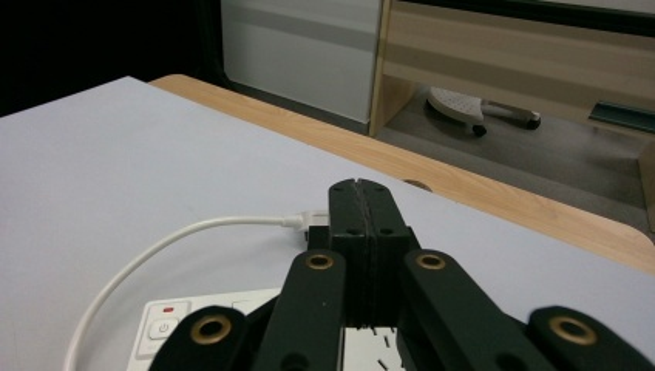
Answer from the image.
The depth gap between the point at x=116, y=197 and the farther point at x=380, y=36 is 40.5 inches.
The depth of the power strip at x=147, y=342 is 8.4 inches.
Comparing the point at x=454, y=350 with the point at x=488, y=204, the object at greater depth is the point at x=488, y=204.
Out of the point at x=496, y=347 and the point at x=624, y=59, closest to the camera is the point at x=496, y=347.
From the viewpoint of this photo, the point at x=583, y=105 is 46.2 inches away.
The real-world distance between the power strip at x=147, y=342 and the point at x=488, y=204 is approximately 14.5 inches.
